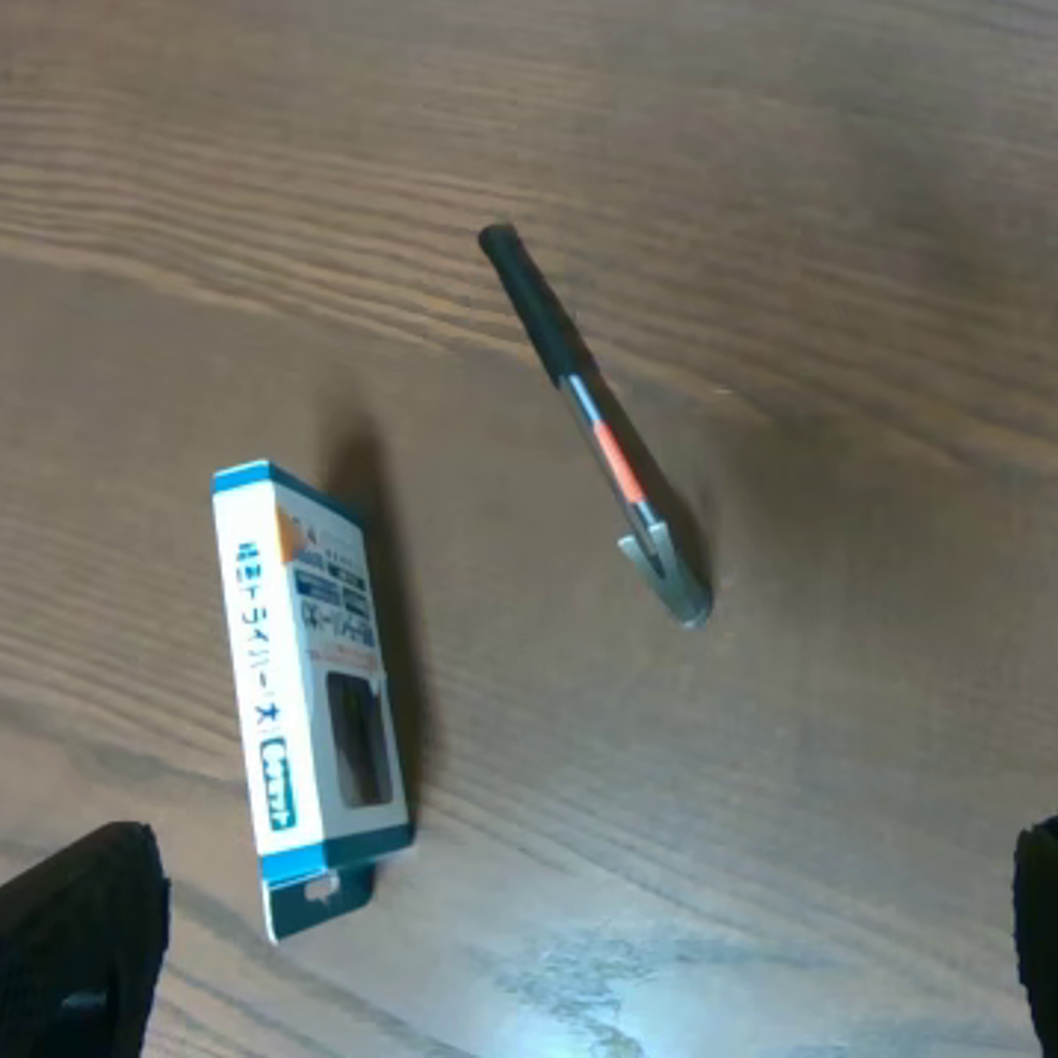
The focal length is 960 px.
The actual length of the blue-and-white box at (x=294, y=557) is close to 15.3 cm.
